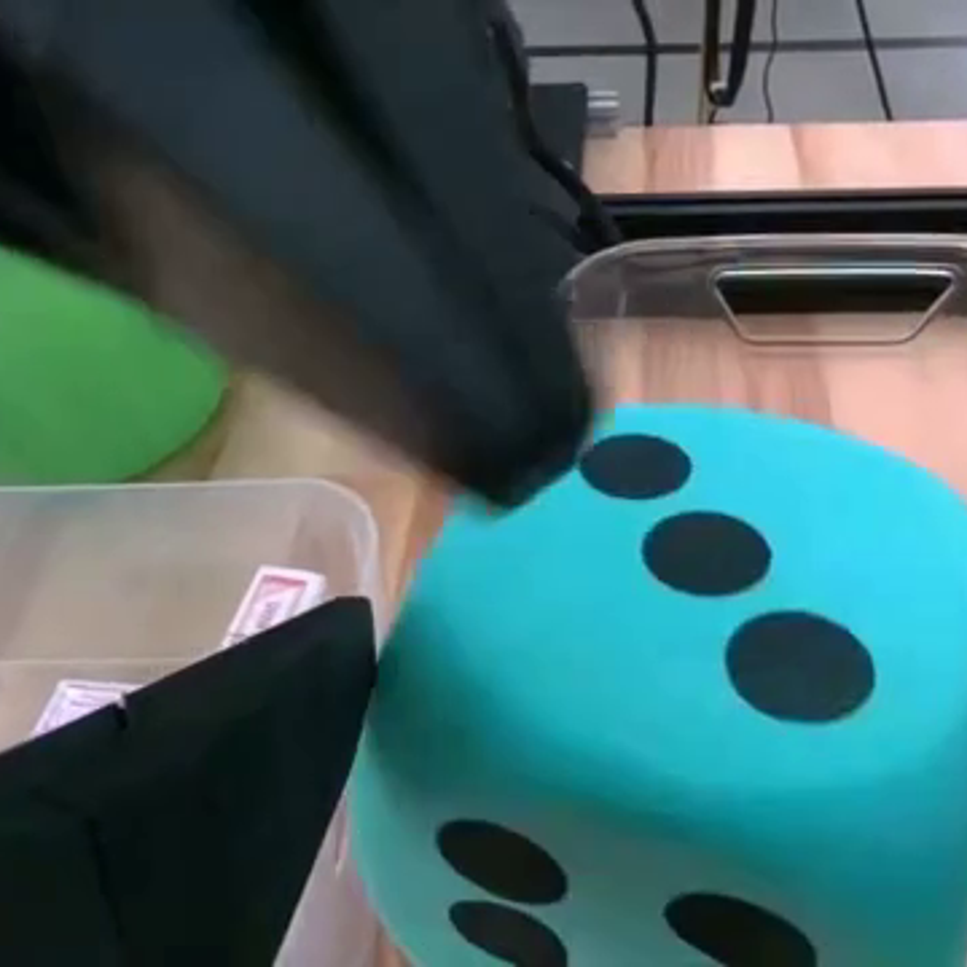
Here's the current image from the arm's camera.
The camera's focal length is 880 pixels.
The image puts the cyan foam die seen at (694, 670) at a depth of 9.5 cm.
